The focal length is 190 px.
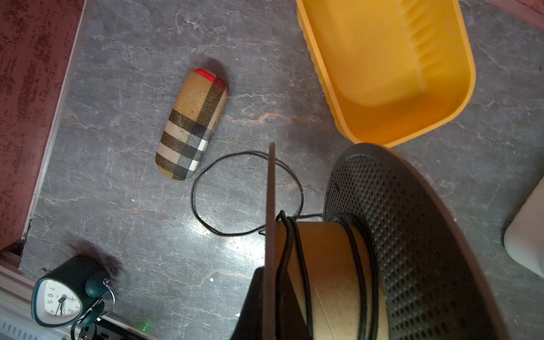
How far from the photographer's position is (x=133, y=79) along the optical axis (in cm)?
30.5

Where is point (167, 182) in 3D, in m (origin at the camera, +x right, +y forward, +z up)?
(-0.173, 0.325, -0.022)

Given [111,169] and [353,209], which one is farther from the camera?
[111,169]

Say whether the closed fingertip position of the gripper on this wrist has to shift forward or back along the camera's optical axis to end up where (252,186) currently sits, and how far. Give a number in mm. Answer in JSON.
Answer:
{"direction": "forward", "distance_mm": 225}

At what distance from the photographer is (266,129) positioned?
30.7 cm

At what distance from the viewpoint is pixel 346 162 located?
0.15 m

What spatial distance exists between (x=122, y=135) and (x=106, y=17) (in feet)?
0.55

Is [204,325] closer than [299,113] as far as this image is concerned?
No

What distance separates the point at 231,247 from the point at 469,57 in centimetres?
40.5

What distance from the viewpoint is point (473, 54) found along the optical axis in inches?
11.07

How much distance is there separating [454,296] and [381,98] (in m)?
0.29

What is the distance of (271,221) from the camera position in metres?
0.09

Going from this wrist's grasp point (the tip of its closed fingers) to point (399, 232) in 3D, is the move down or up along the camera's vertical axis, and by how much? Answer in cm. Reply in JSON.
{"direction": "up", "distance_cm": 2.2}

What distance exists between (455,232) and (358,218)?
0.228 feet

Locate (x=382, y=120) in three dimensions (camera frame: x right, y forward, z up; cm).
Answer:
(16.9, 28.8, 6.7)

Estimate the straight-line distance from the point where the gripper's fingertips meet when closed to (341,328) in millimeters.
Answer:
44

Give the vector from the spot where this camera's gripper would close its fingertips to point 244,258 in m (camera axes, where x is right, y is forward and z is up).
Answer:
(-0.043, 0.242, -0.096)

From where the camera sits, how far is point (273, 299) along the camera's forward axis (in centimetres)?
6.6

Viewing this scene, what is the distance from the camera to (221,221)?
33.0cm

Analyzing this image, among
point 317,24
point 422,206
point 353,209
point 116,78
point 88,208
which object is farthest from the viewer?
point 88,208

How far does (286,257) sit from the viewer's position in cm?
9.7

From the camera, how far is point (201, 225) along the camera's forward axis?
33.2 centimetres

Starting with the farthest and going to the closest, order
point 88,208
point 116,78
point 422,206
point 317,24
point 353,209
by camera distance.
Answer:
point 88,208, point 116,78, point 317,24, point 353,209, point 422,206

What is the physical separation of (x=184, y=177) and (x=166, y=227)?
0.344 ft

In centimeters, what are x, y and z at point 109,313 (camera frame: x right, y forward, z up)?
(-30.5, 36.2, -25.7)

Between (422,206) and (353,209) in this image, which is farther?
(353,209)

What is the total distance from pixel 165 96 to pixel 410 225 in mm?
346
